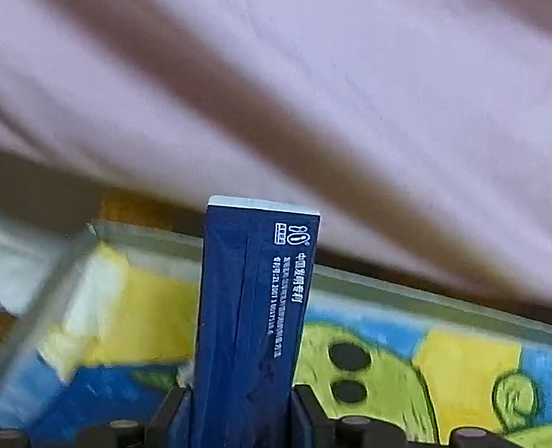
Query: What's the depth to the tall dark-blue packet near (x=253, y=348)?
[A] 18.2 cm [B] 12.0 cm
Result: B
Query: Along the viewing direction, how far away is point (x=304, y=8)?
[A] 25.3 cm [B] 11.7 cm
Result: A
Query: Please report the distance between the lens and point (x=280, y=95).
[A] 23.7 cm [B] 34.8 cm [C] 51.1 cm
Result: A
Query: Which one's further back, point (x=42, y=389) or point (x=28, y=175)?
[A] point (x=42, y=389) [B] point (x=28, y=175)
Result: B
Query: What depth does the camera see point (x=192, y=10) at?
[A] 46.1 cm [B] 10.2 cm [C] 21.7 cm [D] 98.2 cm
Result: C
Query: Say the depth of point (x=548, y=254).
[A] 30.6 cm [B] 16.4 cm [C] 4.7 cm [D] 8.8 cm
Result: A
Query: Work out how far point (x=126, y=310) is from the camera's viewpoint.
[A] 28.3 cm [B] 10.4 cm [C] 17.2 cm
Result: A
